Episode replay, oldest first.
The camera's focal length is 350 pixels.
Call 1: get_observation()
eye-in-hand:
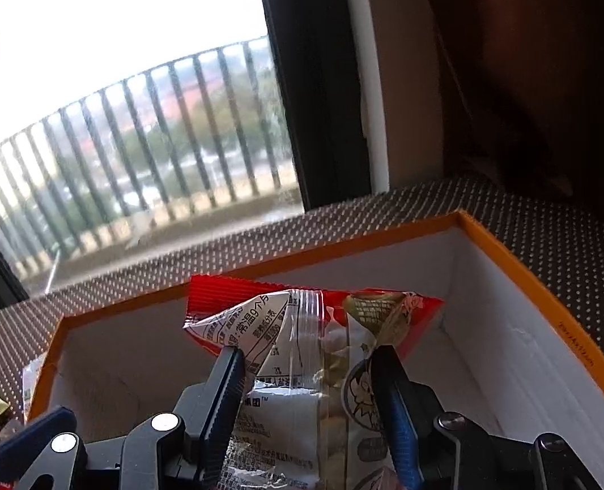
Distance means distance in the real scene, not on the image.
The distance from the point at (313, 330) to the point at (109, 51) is 622 mm.
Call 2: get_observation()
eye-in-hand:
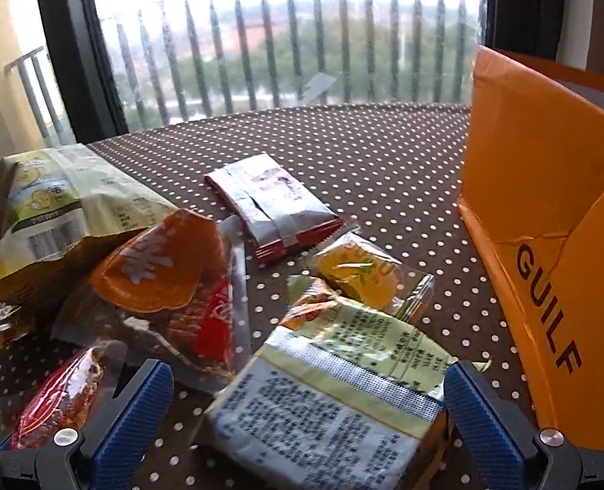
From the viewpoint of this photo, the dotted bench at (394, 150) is 296 mm away.
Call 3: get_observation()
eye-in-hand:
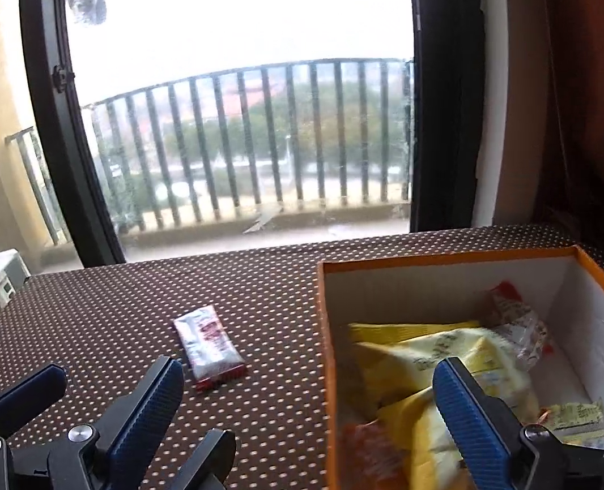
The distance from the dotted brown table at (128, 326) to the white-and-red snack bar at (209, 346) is 141 mm.
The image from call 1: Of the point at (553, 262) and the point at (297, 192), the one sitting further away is the point at (297, 192).
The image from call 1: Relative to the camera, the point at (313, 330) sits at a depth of 100 mm.
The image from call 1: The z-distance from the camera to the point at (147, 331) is 218 mm.
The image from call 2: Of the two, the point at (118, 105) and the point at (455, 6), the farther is the point at (118, 105).
